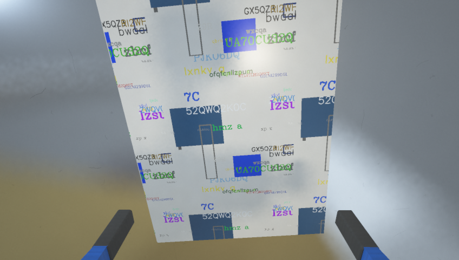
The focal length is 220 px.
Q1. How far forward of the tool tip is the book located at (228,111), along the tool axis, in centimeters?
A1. 7.0

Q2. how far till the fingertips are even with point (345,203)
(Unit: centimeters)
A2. 7.8

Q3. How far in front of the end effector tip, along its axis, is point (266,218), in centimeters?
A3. 6.7

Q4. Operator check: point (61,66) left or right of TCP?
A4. left

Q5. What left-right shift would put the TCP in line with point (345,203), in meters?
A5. right 0.108

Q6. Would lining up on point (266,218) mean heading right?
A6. Yes

